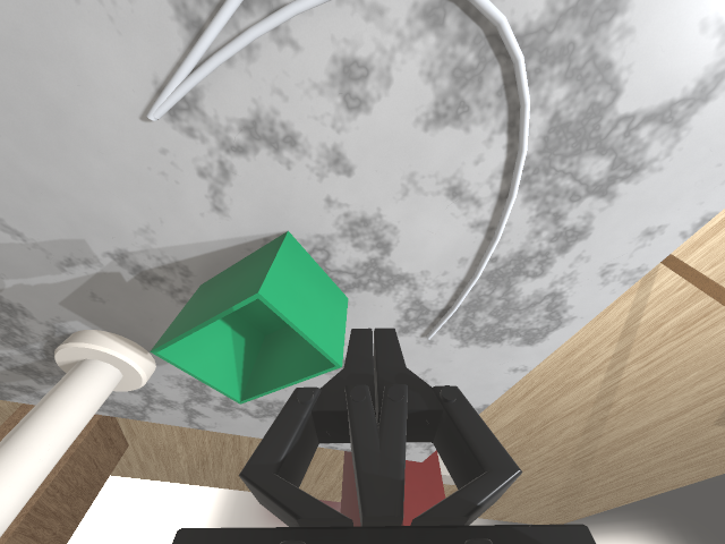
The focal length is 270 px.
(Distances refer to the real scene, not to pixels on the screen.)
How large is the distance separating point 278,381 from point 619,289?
12.02 inches

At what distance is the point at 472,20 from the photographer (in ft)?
0.46

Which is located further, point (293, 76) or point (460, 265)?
point (460, 265)

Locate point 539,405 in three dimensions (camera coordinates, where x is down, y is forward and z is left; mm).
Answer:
(1003, 2073, -1337)

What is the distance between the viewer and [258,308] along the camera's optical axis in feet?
0.86

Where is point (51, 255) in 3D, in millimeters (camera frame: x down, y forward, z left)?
(-14, 234, 264)

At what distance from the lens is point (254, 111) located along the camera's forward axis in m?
0.17

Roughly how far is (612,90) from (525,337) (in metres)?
0.21

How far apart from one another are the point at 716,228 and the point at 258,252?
1860mm

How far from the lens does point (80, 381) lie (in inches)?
10.66

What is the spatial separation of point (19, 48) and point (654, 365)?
269.5 centimetres

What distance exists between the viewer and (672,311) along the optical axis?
146.4cm

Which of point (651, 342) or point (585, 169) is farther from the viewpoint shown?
point (651, 342)

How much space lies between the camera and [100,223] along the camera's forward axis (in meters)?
0.21

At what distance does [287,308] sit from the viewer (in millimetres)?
173

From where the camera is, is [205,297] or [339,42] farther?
[205,297]

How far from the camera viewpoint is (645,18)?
138 mm
